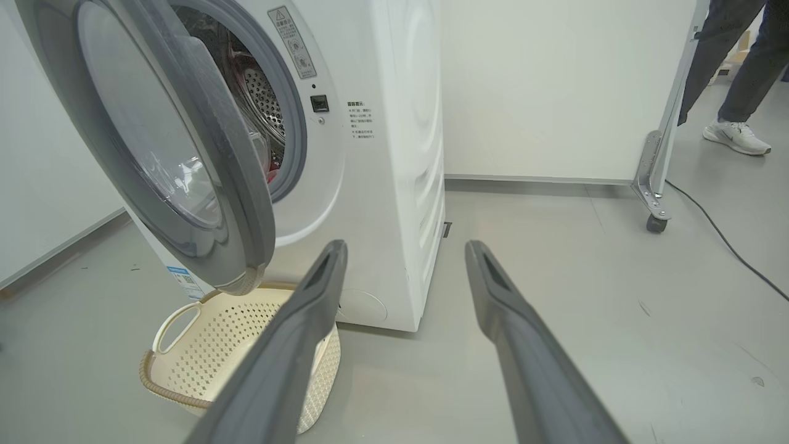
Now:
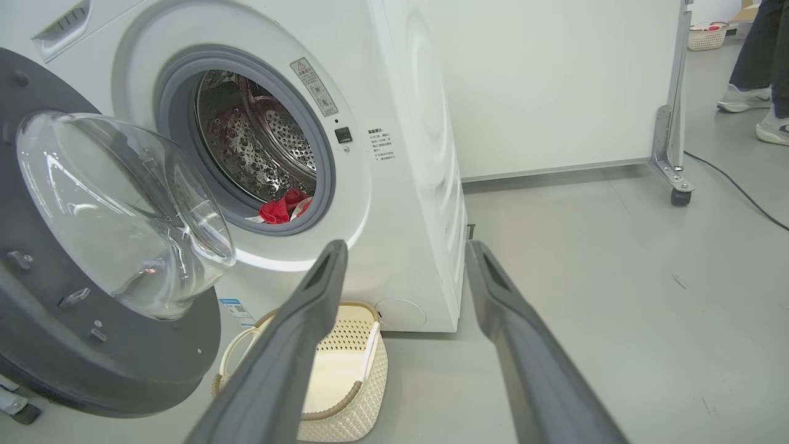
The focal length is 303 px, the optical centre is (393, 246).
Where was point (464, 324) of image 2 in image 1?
[426, 324]
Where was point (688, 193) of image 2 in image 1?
[664, 221]
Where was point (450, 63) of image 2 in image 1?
[450, 51]
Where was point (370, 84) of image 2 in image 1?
[355, 48]
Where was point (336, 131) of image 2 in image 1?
[312, 97]
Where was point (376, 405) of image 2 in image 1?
[322, 400]
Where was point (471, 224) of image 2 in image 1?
[447, 222]
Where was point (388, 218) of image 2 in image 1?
[359, 204]
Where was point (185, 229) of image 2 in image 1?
moved
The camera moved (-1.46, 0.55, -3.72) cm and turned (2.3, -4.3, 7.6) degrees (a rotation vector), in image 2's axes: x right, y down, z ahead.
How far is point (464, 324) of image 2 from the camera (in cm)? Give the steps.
Match in image 1: (426, 324)
Lens distortion: small
With the camera's turn undone = (426, 324) rotated by (-2.3, 4.3, -7.6) degrees = (461, 331)
Parallax in y = 331 - 324 = 7 px, too small to triangulate
Depth ≈ 66.8 cm
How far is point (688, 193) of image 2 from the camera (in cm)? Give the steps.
Match in image 1: (664, 221)
Lens distortion: too large to triangulate
Depth ≈ 74.4 cm
